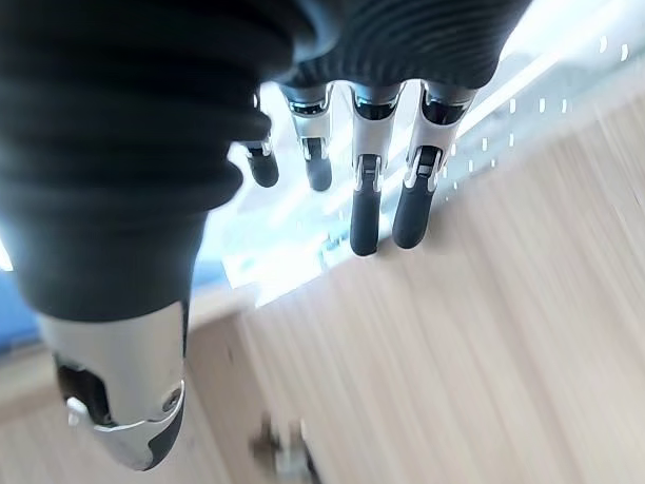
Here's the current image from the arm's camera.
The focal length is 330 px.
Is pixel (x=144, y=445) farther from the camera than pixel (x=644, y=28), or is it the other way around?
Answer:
pixel (x=644, y=28)
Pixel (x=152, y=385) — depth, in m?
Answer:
approximately 0.072 m
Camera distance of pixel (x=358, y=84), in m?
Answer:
approximately 0.092 m
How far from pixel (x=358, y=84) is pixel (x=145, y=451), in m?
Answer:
approximately 0.115 m
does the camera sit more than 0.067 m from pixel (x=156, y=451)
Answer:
yes
